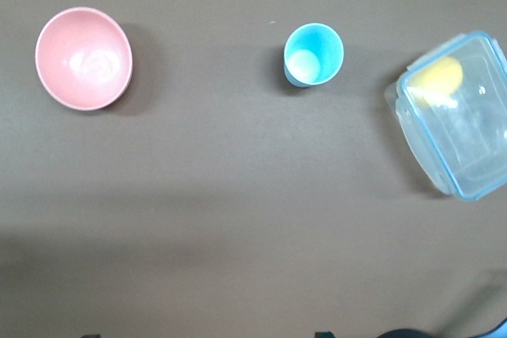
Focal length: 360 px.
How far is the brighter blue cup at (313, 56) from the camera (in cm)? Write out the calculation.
Actual size: about 8.3 cm
Edge pixels: (313, 23), (313, 85)
Apparent size = 85 - 23 = 62 px
Depth = focal length * actual size / apparent size = 360 * 8.3 / 62 = 48.2 cm
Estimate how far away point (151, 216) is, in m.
0.574
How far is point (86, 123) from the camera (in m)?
0.552
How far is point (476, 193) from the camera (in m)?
0.498
